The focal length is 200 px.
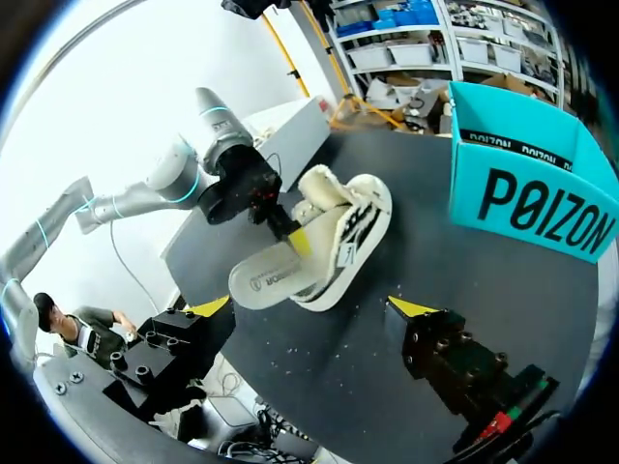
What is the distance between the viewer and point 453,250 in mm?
259

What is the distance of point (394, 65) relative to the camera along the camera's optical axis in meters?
1.502

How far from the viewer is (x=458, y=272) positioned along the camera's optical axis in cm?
23.7

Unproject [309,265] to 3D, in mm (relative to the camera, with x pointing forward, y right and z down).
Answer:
(265, -3, 46)

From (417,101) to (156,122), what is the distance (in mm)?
2086

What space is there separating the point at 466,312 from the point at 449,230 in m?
0.138

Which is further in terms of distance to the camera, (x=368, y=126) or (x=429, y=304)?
(x=368, y=126)

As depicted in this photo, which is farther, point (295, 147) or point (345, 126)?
point (345, 126)

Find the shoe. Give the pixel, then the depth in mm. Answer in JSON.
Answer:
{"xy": [354, 221], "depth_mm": 278}

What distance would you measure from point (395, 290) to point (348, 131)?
1.692ft

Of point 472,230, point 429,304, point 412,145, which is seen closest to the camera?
point 429,304

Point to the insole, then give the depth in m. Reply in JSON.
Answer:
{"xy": [277, 278], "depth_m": 0.245}

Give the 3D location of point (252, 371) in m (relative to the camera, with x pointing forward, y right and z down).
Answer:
(0.272, -0.097, 0.236)

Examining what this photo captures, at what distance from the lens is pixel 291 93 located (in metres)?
1.848

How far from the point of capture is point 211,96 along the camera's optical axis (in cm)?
28.2

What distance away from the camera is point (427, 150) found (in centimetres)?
40.4

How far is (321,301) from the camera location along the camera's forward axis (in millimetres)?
281

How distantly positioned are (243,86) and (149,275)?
1.836 meters

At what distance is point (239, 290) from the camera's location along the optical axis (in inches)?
8.81
